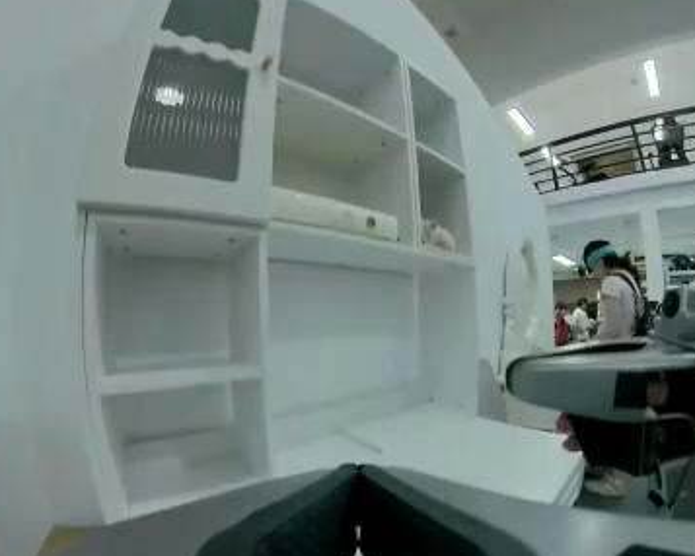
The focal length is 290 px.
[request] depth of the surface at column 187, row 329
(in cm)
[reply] Somewhere near 61.2 centimeters.
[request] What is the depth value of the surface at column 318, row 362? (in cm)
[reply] Its depth is about 80.5 centimeters.
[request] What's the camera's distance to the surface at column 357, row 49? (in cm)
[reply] It's roughly 79.6 centimeters from the lens.
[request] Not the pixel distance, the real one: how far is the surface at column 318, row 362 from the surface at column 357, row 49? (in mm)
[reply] I get 942 millimeters.
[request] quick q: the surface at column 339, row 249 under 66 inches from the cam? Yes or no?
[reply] Yes
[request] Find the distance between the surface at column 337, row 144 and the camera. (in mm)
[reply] 798 millimeters from the camera.
